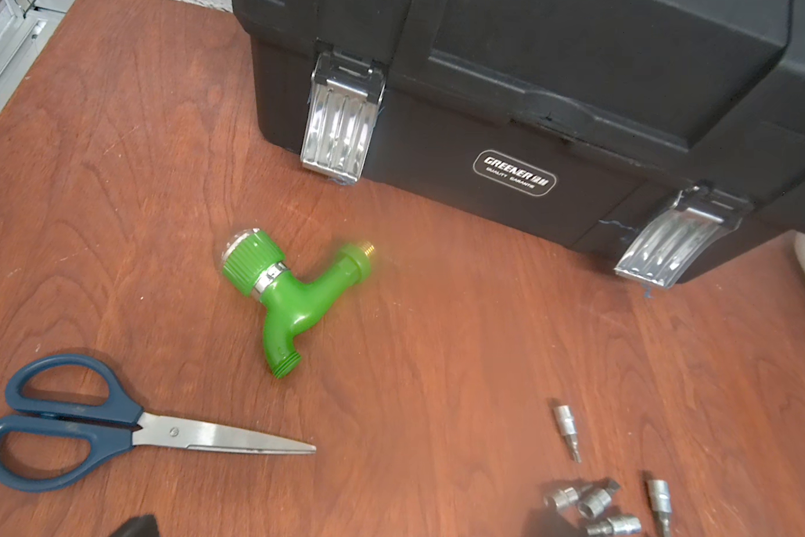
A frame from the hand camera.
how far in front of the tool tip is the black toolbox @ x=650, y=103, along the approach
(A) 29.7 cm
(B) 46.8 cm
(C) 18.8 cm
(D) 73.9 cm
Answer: (C)
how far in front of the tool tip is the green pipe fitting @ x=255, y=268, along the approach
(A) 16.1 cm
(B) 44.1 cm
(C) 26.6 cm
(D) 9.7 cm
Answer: (A)
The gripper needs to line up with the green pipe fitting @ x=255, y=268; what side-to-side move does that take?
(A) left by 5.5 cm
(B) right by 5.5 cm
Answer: (A)
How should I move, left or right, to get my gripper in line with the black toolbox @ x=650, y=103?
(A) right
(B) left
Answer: (A)
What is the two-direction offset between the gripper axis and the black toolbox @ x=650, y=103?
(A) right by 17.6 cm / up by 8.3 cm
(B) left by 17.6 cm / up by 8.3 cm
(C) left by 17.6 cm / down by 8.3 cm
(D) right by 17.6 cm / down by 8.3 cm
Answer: (A)
